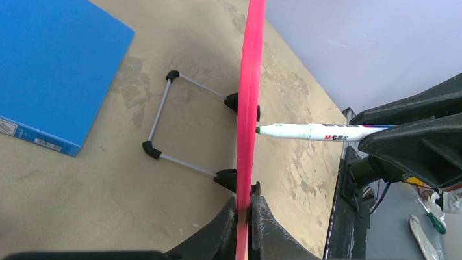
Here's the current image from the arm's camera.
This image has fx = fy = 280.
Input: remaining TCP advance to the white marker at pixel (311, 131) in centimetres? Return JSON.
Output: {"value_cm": 3.6}
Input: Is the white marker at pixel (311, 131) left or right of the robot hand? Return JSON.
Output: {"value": "right"}
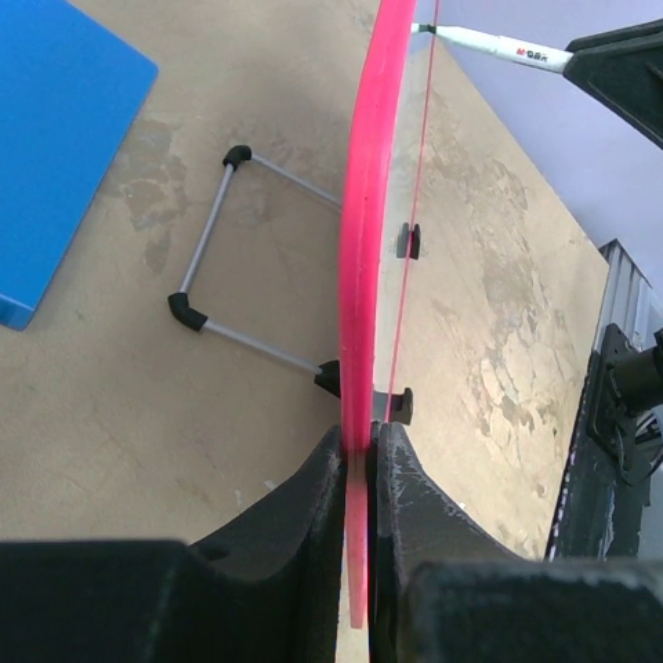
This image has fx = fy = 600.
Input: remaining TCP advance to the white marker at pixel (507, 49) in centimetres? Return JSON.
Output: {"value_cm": 20.7}
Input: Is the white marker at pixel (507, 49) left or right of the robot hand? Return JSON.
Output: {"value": "right"}
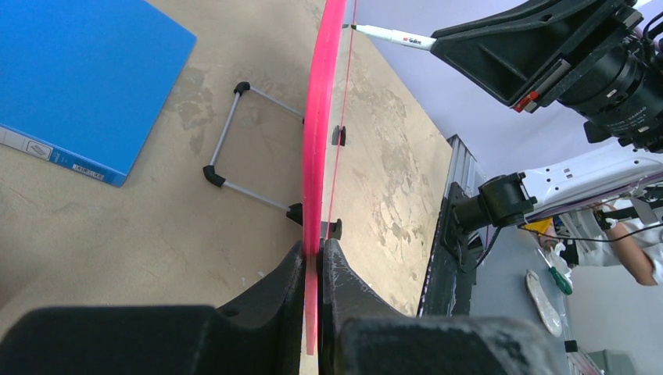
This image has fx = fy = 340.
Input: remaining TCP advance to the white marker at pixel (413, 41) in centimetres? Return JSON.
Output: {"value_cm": 18.3}
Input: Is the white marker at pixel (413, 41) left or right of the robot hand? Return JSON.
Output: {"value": "right"}
